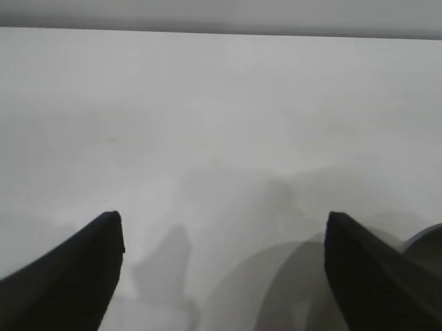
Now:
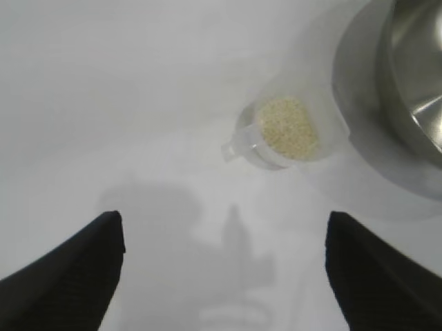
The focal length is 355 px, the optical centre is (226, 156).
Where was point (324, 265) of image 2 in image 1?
on the gripper
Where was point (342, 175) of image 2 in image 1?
out of view
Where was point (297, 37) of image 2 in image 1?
[200, 320]
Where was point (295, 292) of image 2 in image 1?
out of view
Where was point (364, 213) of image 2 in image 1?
out of view
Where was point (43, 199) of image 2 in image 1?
out of view
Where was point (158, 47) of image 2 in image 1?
out of view
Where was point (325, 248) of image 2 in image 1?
on the gripper
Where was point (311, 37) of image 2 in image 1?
[220, 319]
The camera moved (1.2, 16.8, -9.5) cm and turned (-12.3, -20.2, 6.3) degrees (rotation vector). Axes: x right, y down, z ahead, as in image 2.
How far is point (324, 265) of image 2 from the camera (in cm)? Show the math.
Same point in image 1: it moves with the camera, so can't triangulate
Depth ≈ 11.1 cm
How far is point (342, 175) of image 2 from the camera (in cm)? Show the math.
Same point in image 1: out of view, so can't triangulate
Depth ≈ 32.2 cm
